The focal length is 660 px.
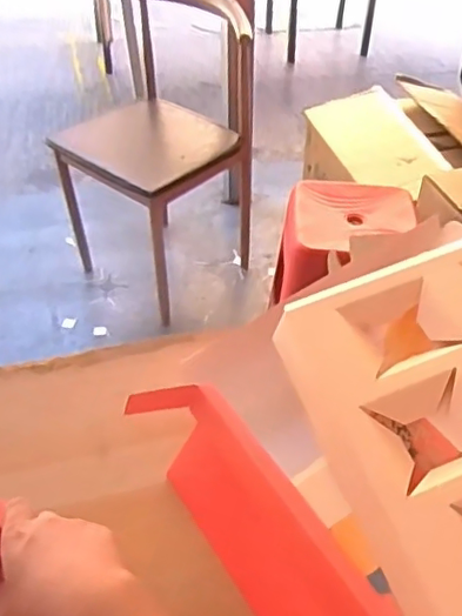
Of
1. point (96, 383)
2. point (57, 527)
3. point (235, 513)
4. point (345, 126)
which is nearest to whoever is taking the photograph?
point (57, 527)

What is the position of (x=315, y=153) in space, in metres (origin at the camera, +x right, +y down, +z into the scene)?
(0.258, -0.448, 2.035)

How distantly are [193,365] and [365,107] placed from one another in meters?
1.464

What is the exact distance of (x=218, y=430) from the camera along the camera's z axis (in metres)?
0.576

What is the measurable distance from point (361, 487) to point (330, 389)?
0.308 ft

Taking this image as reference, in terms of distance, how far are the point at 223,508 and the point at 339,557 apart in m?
0.135

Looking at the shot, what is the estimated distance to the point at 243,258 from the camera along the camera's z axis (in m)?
1.953

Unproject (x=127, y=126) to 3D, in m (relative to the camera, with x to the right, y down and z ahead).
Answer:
(-0.248, -0.435, 1.735)

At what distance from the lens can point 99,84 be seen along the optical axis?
2487mm

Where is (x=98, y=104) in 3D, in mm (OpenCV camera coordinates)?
(-447, -683, 2444)

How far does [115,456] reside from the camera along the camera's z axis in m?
0.652

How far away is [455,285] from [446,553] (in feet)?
0.834

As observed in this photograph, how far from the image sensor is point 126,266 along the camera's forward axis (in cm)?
187.4

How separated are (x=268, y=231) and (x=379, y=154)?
0.415 m

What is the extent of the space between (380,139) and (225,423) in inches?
57.18

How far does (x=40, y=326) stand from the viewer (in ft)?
5.625

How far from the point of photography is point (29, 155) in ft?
7.207

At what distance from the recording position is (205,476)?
589 millimetres

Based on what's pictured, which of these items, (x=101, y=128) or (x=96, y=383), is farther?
(x=101, y=128)

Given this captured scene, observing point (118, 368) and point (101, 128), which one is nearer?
point (118, 368)

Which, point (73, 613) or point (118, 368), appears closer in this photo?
point (73, 613)

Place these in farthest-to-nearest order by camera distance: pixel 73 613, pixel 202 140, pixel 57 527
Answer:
pixel 202 140
pixel 57 527
pixel 73 613

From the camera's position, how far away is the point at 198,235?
6.838 feet
